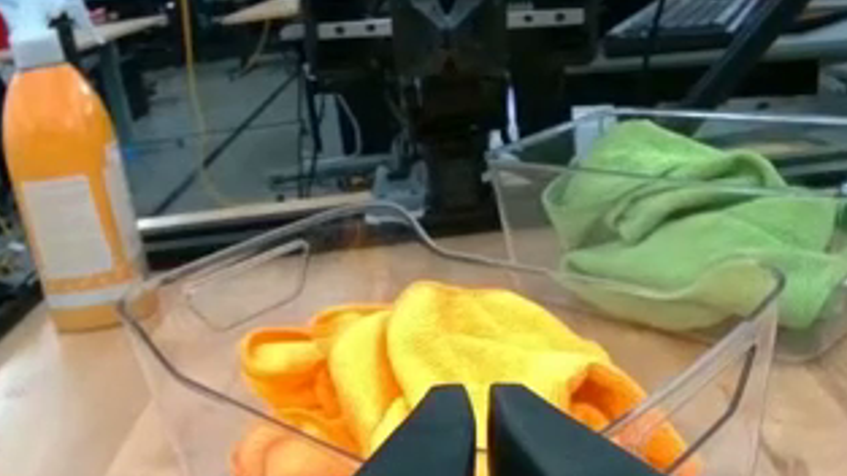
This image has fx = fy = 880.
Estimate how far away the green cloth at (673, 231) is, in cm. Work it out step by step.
Real size ≈ 18.6 cm
Edge pixels: (546, 193), (841, 281)
Size in pixels = sqrt((841 - 546)^2 + (281 - 193)^2) = 308 px
Distance = focal length * real size / size in pixels = 880 * 18.6 / 308 = 53.1 cm
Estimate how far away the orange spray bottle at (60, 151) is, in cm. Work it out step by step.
Real size ≈ 7.7 cm
Edge pixels: (6, 161), (116, 142)
Size in pixels = sqrt((116 - 6)^2 + (161 - 142)^2) = 112 px
Distance = focal length * real size / size in pixels = 880 * 7.7 / 112 = 60.5 cm
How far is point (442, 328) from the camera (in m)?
0.373
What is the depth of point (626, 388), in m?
0.329
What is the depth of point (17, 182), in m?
0.629
